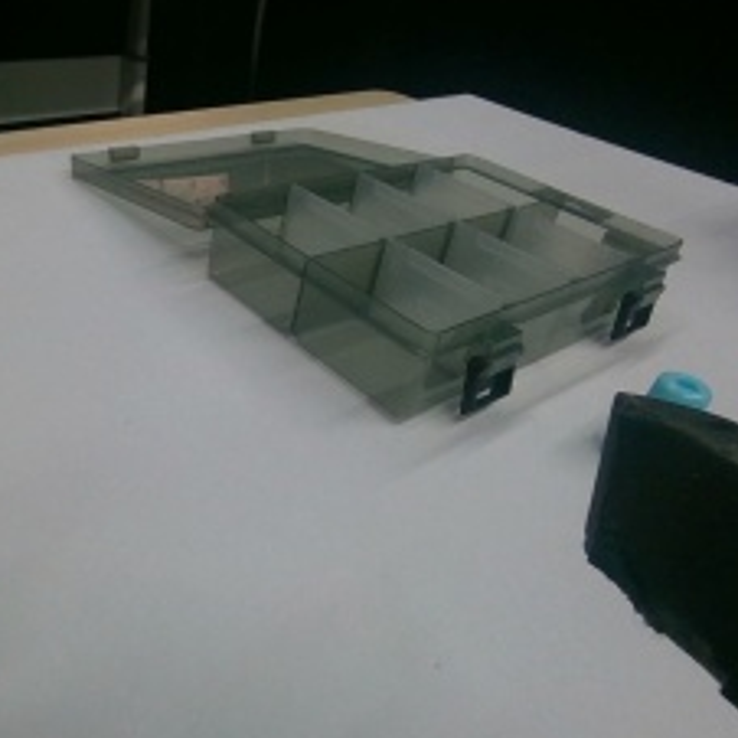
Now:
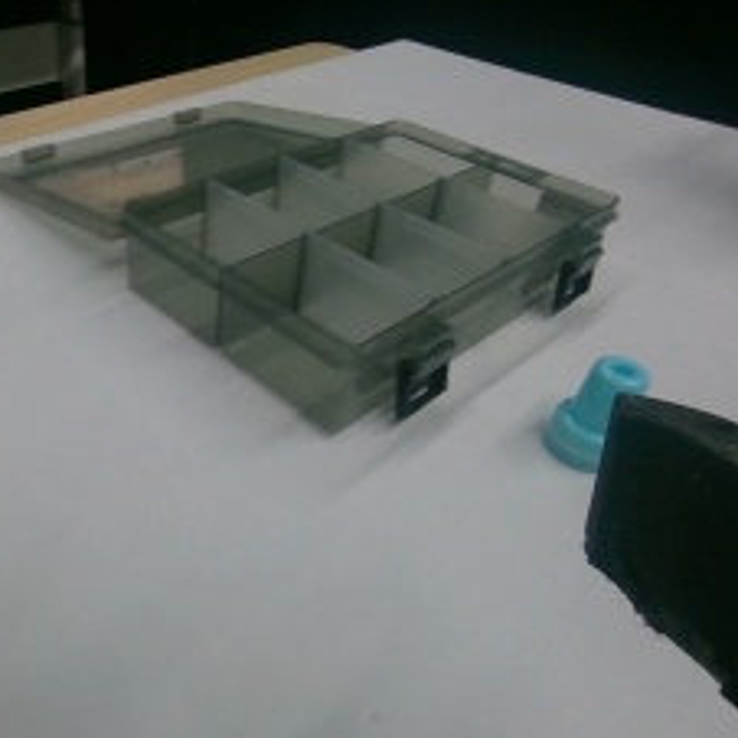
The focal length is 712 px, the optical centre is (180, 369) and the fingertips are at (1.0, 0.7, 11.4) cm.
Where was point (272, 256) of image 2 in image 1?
[354, 253]
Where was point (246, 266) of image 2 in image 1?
[331, 258]
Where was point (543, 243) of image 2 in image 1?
[610, 270]
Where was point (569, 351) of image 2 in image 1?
[627, 376]
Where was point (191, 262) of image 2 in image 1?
[276, 253]
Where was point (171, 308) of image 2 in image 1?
[247, 298]
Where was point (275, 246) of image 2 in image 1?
[358, 245]
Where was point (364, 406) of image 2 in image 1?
[430, 400]
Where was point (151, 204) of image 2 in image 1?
[238, 201]
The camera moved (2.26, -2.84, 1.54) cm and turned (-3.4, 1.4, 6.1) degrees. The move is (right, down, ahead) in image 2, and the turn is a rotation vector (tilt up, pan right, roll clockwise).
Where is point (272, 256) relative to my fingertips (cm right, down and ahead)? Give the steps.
Match in image 1: (354, 253)
Lens distortion: small
Without the rotation = (354, 253) rotated by (3.4, -1.4, -6.1) degrees = (322, 193)
Parallax in y = 193 - 256 = -63 px
Pixels from centre = 193 - 369 = -176 px
Depth = (focal length * move down - pixels from centre * move ahead) / parallax = (712 * (-2.84) - (-176) * 1.54) / (-63) = (-2022.08 - (-271.04)) / (-63) = -1751.04 / (-63) = 27.8 cm
Right of the camera = (x - centre x) * depth / focal length = (272 - 180) * 27.8 / 712 = 3.6 cm
Down from the camera = (y - centre y) * depth / focal length = (256 - 369) * 27.8 / 712 = -4.4 cm
Offset = (right, down, depth) - fingertips = (3.6, -4.4, 27.8) - (1.0, 0.7, 11.4) = (2.6, -5.1, 16.4) cm
Would the fingertips close on that exact spot? no
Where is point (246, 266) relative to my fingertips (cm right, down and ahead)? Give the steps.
Match in image 1: (331, 258)
Lens distortion: small
Without the rotation = (331, 258) rotated by (3.4, -1.4, -6.1) degrees = (300, 200)
Parallax in y = 200 - 266 = -66 px
Pixels from centre = 200 - 369 = -169 px
Depth = (focal length * move down - pixels from centre * move ahead) / parallax = (712 * (-2.84) - (-169) * 1.54) / (-66) = (-2022.08 - (-260.26)) / (-66) = -1761.82 / (-66) = 26.7 cm
Right of the camera = (x - centre x) * depth / focal length = (246 - 180) * 26.7 / 712 = 2.5 cm
Down from the camera = (y - centre y) * depth / focal length = (266 - 369) * 26.7 / 712 = -3.9 cm
Offset = (right, down, depth) - fingertips = (2.5, -3.9, 26.7) - (1.0, 0.7, 11.4) = (1.5, -4.6, 15.3) cm
Would the fingertips close on that exact spot? no
